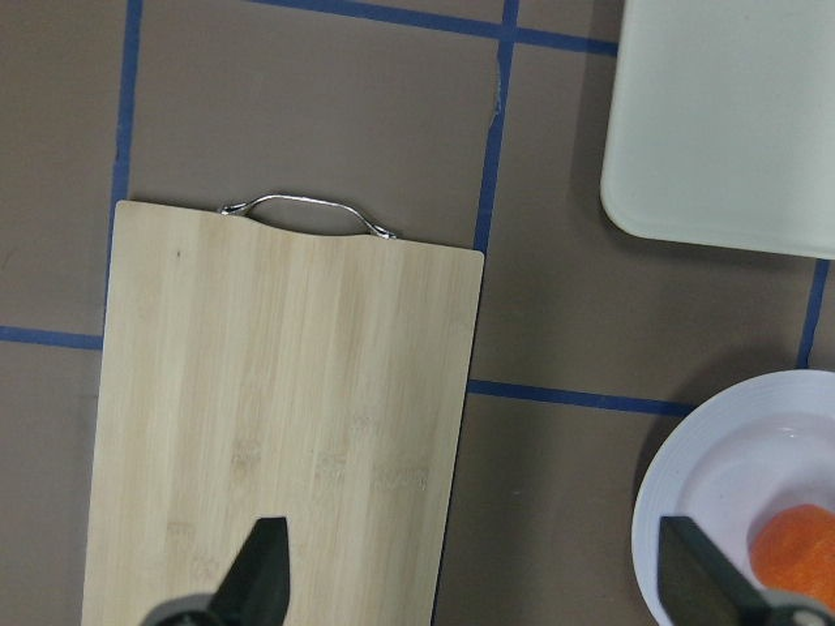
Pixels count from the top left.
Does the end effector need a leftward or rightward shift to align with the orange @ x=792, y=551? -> Right.
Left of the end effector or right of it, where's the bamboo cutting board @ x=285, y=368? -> Left.
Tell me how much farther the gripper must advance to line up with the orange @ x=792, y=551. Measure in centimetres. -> 23.4 cm.
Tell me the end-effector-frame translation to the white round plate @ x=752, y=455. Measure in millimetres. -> Right: 221 mm, down: 69 mm and forward: 257 mm.
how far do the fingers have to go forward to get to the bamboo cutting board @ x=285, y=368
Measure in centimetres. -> 24.2 cm.
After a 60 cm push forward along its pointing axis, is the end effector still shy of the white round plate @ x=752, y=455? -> No.
